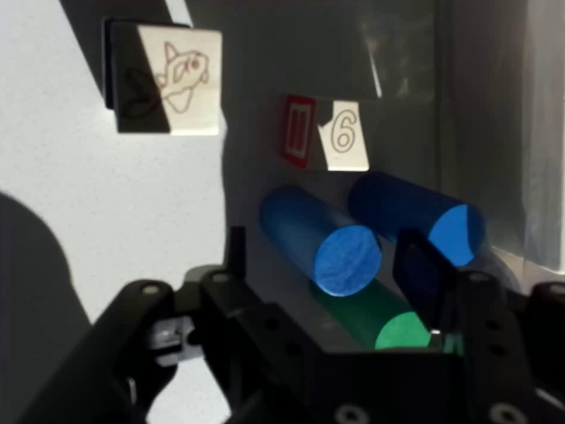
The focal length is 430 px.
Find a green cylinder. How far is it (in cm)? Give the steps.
Pixel: (373, 313)
Edge pixels: (350, 332), (391, 292)
Span in pixels = sqrt((391 - 350)^2 + (332 - 292)^2) = 57 px
True span: about 2.6 cm
Distance = focal length * true span / span in pixels = 430 * 2.6 / 57 = 19.6 cm
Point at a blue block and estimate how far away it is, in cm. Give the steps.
Pixel: (331, 246)
Edge pixels: (296, 264), (342, 213)
Span in pixels = sqrt((342 - 296)^2 + (264 - 213)^2) = 69 px
True span: about 2.7 cm
Distance = focal length * true span / span in pixels = 430 * 2.7 / 69 = 16.8 cm
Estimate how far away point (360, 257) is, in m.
0.164
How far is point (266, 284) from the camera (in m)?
0.226
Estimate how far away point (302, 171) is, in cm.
21.2
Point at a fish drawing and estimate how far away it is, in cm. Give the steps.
Pixel: (171, 86)
Edge pixels: (124, 80), (208, 80)
Span in pixels = 208 - 124 = 84 px
True span: about 2.4 cm
Distance = focal length * true span / span in pixels = 430 * 2.4 / 84 = 12.3 cm
